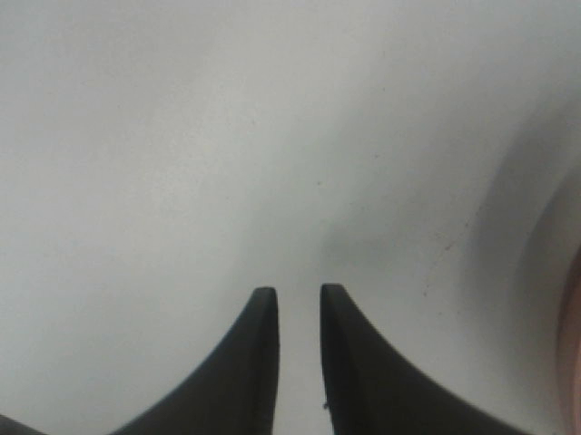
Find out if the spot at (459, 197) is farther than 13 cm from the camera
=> Yep.
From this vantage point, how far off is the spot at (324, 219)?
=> Around 18.8 cm.
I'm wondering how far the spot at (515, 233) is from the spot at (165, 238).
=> Around 14.4 cm.
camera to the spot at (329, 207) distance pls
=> Around 18.7 cm.
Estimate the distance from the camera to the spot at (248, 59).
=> Around 17.5 cm.
